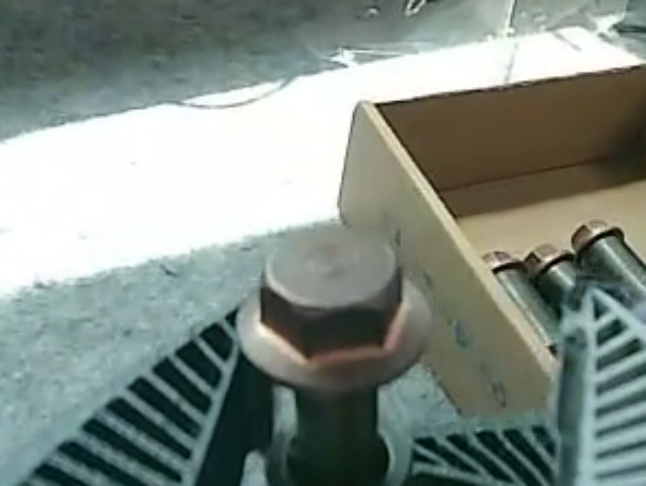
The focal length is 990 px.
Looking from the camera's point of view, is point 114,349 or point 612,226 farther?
point 612,226

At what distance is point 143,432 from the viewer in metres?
0.097

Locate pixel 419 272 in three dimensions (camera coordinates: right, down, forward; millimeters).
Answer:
(32, 10, 324)

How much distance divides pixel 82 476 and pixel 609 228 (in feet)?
0.979

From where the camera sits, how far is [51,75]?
0.425m

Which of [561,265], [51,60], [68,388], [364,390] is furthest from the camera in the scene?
[51,60]

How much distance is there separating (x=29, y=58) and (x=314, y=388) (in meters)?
0.368

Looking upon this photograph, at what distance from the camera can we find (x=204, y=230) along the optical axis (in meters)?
0.365

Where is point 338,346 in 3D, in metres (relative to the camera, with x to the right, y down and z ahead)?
(0.002, 0.011, 0.102)

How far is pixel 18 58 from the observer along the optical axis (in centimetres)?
43.2

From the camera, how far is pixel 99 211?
36.6 centimetres

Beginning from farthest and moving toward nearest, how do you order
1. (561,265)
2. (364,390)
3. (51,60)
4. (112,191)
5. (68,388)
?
(51,60), (112,191), (561,265), (68,388), (364,390)

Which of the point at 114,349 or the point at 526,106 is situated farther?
the point at 526,106

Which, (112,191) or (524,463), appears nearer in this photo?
(524,463)

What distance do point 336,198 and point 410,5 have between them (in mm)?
157

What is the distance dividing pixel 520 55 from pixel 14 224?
264 mm

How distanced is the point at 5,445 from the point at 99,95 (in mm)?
178

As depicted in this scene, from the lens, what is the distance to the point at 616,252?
0.354 meters

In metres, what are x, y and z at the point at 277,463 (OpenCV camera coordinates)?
(-0.006, 0.027, 0.125)

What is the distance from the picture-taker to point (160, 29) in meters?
0.465

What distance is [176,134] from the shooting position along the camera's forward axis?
1.327 ft

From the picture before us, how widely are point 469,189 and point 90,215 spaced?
15.0cm

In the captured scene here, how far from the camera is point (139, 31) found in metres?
0.461
